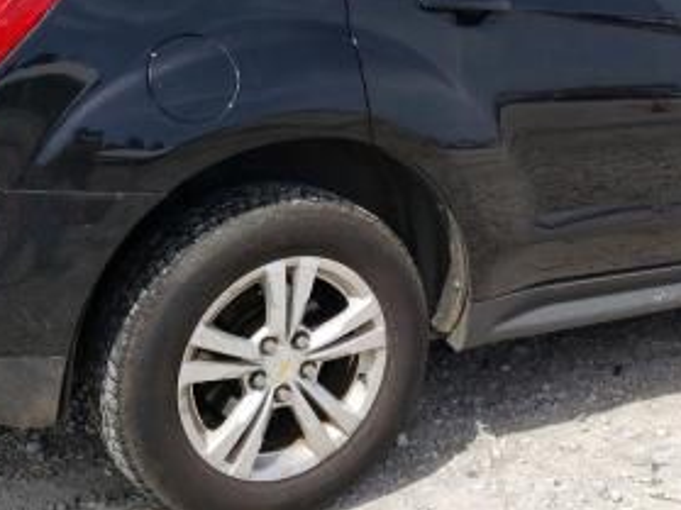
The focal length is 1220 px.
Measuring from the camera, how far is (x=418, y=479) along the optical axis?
3.22 m

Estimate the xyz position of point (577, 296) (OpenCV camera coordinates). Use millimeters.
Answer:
(637, 112, 3263)

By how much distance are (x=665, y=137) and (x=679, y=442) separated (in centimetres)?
87

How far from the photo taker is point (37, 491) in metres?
3.13

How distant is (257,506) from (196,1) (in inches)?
45.7

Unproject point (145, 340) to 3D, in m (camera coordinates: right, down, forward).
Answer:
(-0.41, 0.18, 2.63)

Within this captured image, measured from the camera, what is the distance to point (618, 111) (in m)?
3.11

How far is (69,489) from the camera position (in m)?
3.15

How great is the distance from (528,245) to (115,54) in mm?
1189

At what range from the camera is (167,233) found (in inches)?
106

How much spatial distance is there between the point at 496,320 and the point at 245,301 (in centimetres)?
69

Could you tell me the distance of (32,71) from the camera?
2403mm

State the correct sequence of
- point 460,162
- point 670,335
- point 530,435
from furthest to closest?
1. point 670,335
2. point 530,435
3. point 460,162

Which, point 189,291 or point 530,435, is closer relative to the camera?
point 189,291

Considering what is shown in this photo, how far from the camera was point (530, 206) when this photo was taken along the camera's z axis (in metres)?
3.06

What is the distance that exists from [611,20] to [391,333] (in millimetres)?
988

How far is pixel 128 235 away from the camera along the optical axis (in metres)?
2.62

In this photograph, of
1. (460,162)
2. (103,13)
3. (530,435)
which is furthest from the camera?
(530,435)

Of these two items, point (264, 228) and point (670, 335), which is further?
point (670, 335)

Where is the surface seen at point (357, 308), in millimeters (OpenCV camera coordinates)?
(42, 124, 2888)

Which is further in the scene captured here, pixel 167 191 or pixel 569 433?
pixel 569 433

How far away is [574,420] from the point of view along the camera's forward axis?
355cm

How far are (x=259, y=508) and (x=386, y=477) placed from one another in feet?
1.50
